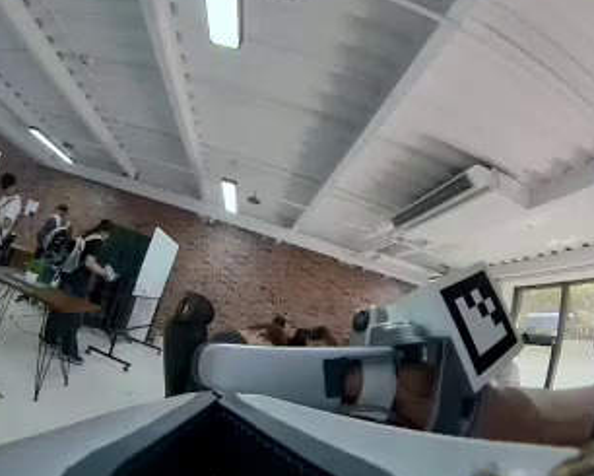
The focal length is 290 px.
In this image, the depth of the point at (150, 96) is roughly 2748mm.
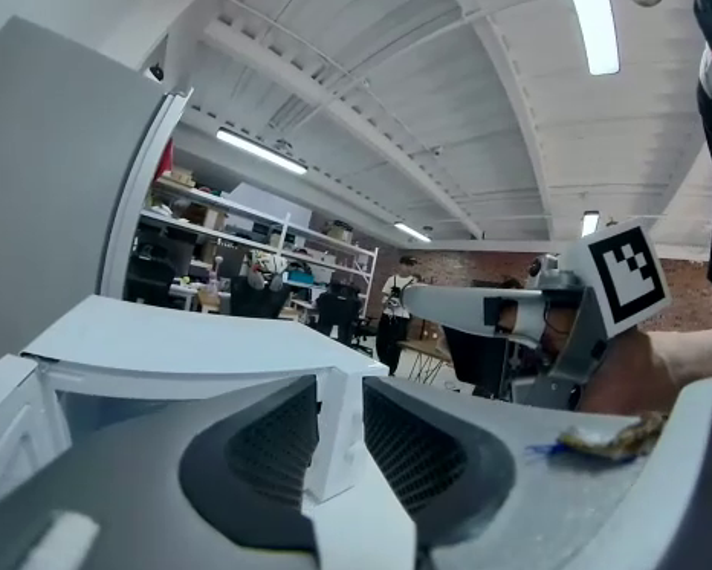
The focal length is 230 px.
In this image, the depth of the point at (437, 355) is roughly 1752mm.
